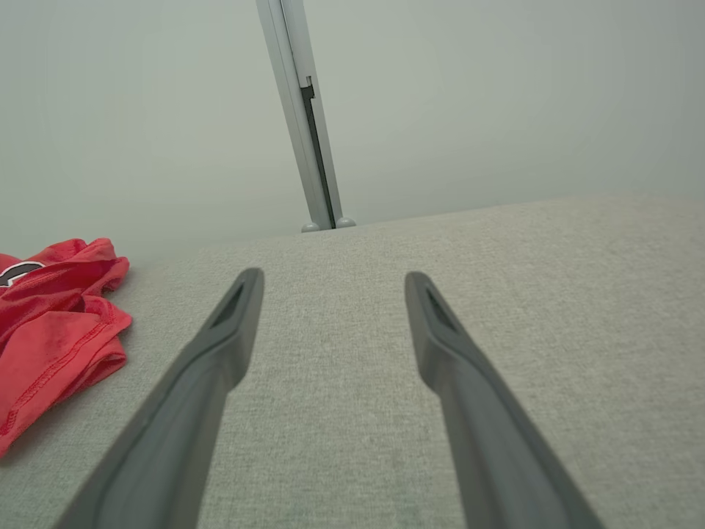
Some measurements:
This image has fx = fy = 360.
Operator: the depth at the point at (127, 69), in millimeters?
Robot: 565 mm.
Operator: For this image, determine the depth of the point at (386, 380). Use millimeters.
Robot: 209 mm.
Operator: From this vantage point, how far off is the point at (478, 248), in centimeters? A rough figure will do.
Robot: 32 cm.
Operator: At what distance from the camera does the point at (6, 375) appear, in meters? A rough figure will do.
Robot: 0.20 m.
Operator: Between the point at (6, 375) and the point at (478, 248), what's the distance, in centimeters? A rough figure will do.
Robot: 35 cm.
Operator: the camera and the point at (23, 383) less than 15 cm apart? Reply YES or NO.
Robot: NO.
